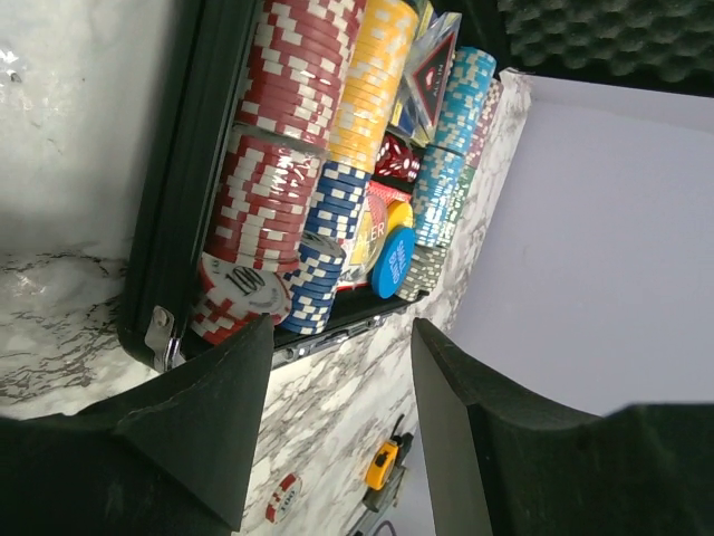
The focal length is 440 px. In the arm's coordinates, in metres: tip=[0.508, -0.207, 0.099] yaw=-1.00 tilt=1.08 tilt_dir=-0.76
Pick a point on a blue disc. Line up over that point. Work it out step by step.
Blue disc: at (393, 265)
Where the gripper would land: (276, 302)
Gap right in the image: about 0.120 m
Gap up in the image: about -0.064 m (measured in the arm's xy plane; from this camera angle, the point appears above the landing spot)
Image right, in the arm's axes = (cos(yaw), sin(yaw)) = (cos(-1.00), sin(-1.00)) = (0.540, -0.841)
Image up, in the arm's axes = (-sin(yaw), cos(yaw)) = (0.841, 0.540)
Move = gap right * image right + gap up * image up = 0.120 * (0.540, -0.841) + (-0.064) * (0.841, 0.540) = (0.011, -0.135) m
Goal = tip + move = (0.508, -0.207) + (0.011, -0.135) = (0.519, -0.342) m
Distance to move = sqrt(0.011^2 + (-0.135)^2) = 0.135 m
Lined up already (within 0.02 m)? 0.135 >= 0.02, so no
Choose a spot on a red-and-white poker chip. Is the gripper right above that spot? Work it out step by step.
Red-and-white poker chip: at (281, 503)
Where the gripper would land: (276, 302)
Gap right in the image: about 0.024 m
Gap up in the image: about -0.258 m
Image right, in the arm's axes = (cos(yaw), sin(yaw)) = (cos(-1.00), sin(-1.00)) = (0.540, -0.841)
Image up, in the arm's axes = (-sin(yaw), cos(yaw)) = (0.841, 0.540)
Move = gap right * image right + gap up * image up = 0.024 * (0.540, -0.841) + (-0.258) * (0.841, 0.540) = (-0.204, -0.160) m
Goal = tip + move = (0.508, -0.207) + (-0.204, -0.160) = (0.304, -0.367) m
Distance to move = sqrt((-0.204)^2 + (-0.160)^2) = 0.259 m
Lined up (within 0.02 m)? 0.259 >= 0.02, so no
